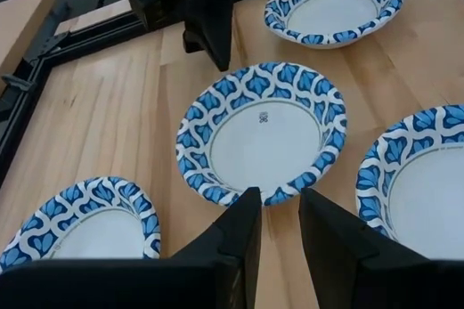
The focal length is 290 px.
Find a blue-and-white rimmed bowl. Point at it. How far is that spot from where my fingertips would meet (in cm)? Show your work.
Where the fingertips would meet: at (287, 201), depth ≈ 11.0 cm
Blue-and-white rimmed bowl: at (261, 134), depth ≈ 35.0 cm
Ahead = object depth - fingertip depth = 35.0 - 11.0 = 24.0 cm
Right of the fingertips ≈ -0.9 cm
Down from the fingertips ≈ -4.0 cm
Total distance = sqrt(ahead^2 + right^2 + down^2) = sqrt(24.0^2 + (-0.9)^2 + (-4.0)^2) = 24.3 cm
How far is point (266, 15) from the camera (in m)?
0.410
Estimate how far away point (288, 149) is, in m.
0.329
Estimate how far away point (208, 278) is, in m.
0.035
